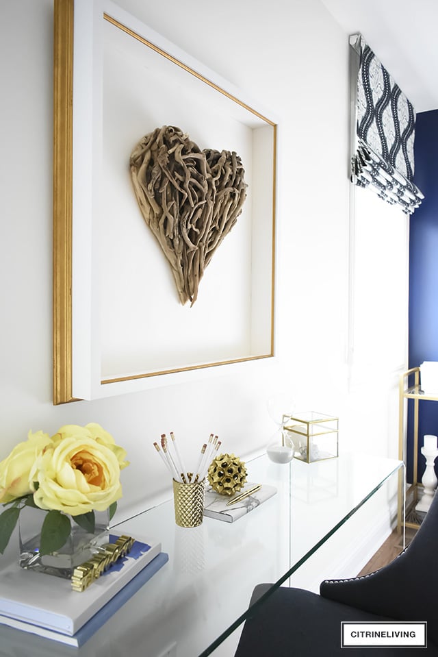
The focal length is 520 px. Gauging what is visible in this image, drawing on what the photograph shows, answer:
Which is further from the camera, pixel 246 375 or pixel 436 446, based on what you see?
pixel 436 446

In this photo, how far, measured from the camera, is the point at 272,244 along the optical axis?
5.04ft

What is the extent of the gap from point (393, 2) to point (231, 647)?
243 centimetres

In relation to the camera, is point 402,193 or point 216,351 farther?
point 402,193

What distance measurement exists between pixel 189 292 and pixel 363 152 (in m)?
1.51

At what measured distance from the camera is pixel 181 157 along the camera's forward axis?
121 centimetres

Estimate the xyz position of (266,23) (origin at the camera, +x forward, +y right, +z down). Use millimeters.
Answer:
(1669, 153, -979)

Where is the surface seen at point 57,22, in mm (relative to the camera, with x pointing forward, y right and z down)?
(937, -292, -552)

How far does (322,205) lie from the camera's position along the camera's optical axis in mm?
2107

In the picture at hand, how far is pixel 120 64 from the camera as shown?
1083mm

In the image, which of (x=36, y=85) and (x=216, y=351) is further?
(x=216, y=351)

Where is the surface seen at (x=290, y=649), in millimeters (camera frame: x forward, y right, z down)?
(1126, 155, 695)

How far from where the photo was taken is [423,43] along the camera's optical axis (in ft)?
8.10

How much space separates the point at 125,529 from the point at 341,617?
582mm

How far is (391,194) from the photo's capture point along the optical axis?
2850mm

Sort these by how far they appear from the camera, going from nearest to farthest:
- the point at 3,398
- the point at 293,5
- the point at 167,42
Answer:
1. the point at 3,398
2. the point at 167,42
3. the point at 293,5

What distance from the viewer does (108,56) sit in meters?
1.06

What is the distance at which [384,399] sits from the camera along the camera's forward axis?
9.62 feet

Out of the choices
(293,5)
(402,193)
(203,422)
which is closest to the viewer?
(203,422)

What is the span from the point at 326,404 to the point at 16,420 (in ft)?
4.95

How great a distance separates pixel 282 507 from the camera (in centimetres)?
128

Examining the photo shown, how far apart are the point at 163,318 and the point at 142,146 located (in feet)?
1.27

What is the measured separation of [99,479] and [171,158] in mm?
741
